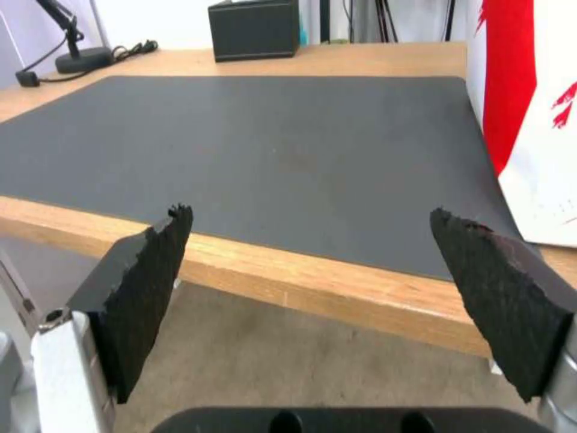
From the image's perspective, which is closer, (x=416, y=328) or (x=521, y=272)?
(x=521, y=272)

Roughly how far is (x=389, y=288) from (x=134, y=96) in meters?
0.597

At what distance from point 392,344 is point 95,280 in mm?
1157

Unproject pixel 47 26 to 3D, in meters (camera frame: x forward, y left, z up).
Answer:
(1.021, 0.842, 0.505)

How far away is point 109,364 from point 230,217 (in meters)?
0.240

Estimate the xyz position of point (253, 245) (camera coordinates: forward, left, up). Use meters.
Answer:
(0.284, 0.035, -0.019)

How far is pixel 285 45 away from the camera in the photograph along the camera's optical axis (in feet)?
2.302

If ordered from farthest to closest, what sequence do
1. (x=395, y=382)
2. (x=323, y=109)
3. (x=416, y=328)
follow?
(x=395, y=382), (x=323, y=109), (x=416, y=328)

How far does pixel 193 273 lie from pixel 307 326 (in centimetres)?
95.0

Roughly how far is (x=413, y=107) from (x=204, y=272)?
0.371 m

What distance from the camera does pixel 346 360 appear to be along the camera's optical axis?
1.071 metres

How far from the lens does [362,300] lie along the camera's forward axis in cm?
23.8

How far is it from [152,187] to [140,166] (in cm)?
5.7

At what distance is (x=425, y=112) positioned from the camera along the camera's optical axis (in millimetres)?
448

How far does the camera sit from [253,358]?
1.105m

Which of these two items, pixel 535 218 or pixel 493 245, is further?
pixel 535 218

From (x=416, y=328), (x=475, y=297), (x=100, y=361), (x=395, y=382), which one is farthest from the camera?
(x=395, y=382)

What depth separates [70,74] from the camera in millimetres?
806

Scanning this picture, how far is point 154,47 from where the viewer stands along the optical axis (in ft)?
3.049

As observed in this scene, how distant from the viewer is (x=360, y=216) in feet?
0.981

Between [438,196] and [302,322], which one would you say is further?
[302,322]

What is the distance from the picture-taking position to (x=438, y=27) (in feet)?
6.752

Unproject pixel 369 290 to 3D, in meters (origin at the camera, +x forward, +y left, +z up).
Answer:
(0.239, -0.064, -0.043)
